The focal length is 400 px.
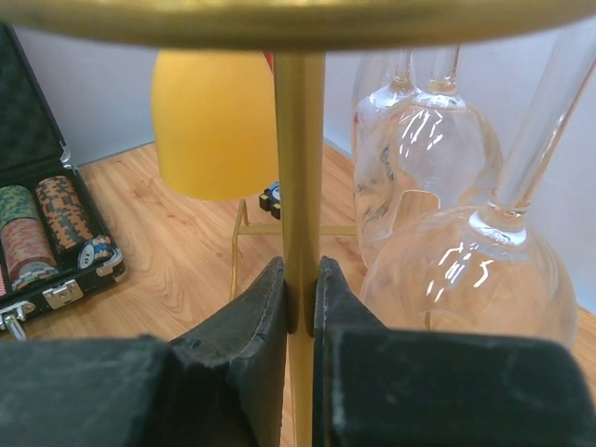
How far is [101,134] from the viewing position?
65.9 cm

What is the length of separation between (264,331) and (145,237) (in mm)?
427

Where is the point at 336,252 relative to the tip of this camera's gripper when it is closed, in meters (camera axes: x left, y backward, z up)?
(-0.045, -0.313, -0.017)

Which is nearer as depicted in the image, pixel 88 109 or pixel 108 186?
pixel 108 186

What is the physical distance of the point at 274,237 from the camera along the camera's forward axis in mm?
482

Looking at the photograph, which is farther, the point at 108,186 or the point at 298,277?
the point at 108,186

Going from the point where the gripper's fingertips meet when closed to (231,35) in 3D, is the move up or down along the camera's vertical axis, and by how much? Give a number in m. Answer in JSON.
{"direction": "up", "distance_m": 0.043}

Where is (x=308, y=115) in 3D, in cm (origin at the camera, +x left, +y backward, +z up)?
(-0.2, -8.3, 2.2)

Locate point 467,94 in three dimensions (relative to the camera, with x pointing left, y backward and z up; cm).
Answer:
(-18.7, -43.2, 14.3)

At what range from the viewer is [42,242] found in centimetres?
41.6

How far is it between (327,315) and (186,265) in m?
0.378

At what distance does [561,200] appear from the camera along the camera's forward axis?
0.398 metres

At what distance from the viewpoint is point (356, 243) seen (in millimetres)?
473

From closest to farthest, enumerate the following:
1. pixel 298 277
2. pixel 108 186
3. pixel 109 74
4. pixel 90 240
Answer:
pixel 298 277 → pixel 90 240 → pixel 108 186 → pixel 109 74

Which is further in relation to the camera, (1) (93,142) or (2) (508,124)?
(1) (93,142)

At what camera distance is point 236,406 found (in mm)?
67

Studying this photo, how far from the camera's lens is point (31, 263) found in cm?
39.6

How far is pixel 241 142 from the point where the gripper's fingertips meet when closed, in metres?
0.115

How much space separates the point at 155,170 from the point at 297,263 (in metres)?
0.519

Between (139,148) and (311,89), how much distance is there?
60.3 centimetres

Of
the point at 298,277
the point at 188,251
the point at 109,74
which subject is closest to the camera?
the point at 298,277

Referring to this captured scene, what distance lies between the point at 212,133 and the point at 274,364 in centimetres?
16.3

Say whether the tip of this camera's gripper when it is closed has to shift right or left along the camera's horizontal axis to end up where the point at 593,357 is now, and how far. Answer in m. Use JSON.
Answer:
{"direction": "right", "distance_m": 0.278}

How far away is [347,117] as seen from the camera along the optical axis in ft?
1.990

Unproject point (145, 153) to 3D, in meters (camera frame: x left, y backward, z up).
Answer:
(0.230, -0.613, 0.107)

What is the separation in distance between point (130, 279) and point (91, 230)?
0.072 metres

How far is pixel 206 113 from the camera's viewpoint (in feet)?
0.745
